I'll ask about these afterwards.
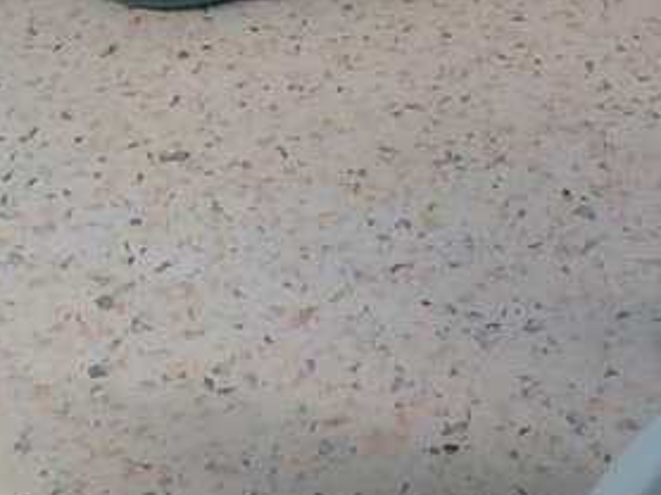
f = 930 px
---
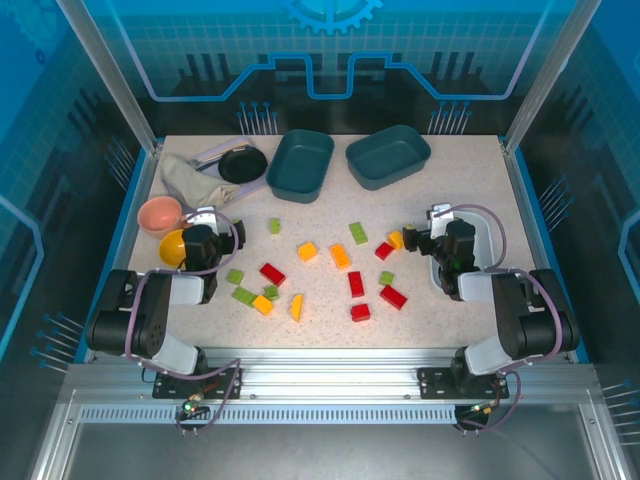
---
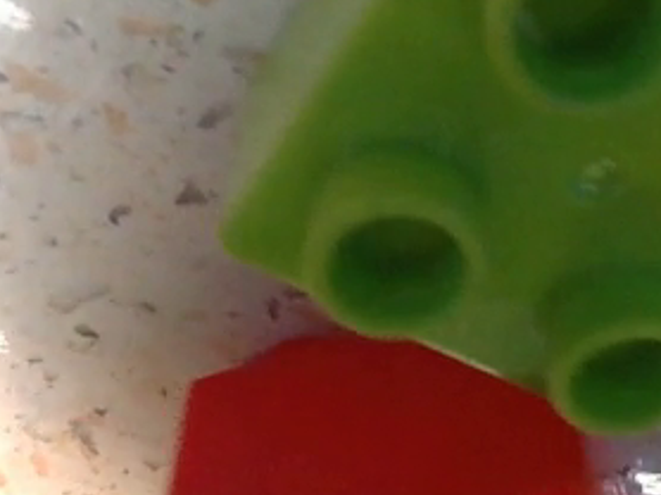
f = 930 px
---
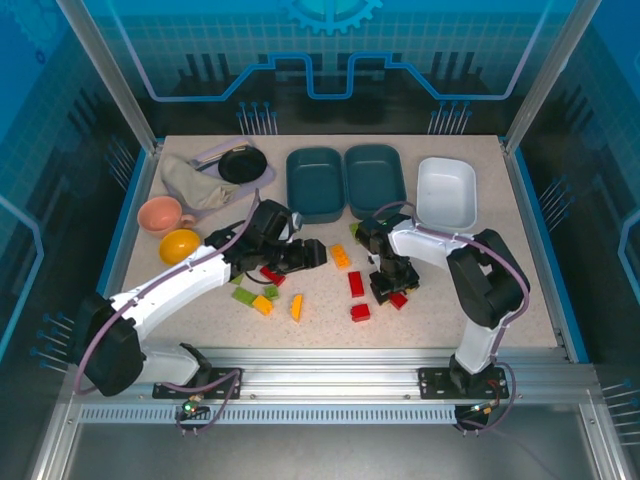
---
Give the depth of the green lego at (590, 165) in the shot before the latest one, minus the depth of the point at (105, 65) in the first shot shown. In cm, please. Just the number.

-21.2

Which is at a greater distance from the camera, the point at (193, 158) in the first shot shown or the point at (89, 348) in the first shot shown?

point at (193, 158) in the first shot shown

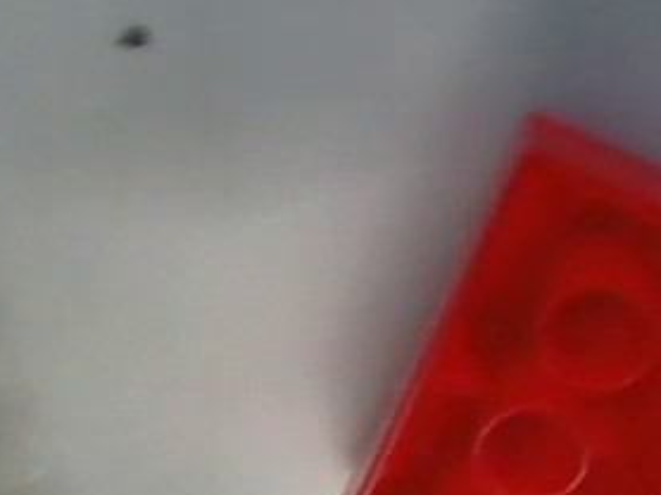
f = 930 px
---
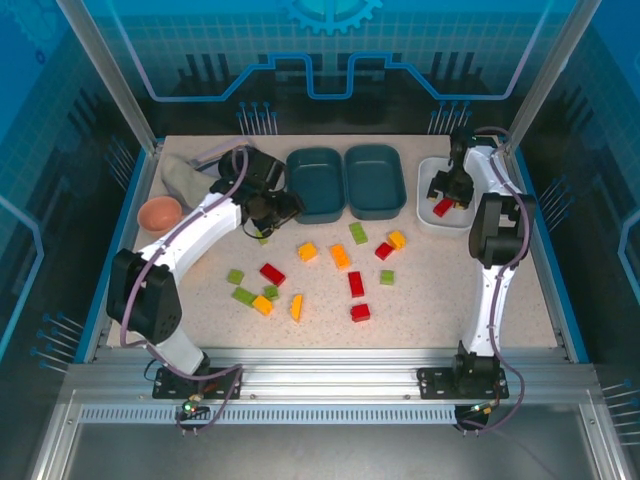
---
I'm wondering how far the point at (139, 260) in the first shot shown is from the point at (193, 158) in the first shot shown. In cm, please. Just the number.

3.3

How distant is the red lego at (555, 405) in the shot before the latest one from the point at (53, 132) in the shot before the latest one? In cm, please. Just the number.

7.3

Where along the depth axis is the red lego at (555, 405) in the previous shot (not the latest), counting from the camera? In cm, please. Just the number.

9.7

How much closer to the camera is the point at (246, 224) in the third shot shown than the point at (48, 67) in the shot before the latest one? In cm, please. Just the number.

7.1

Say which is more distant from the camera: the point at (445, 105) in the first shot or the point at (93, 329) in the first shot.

point at (445, 105) in the first shot

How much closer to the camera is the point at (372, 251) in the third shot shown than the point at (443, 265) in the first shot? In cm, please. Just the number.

15.9

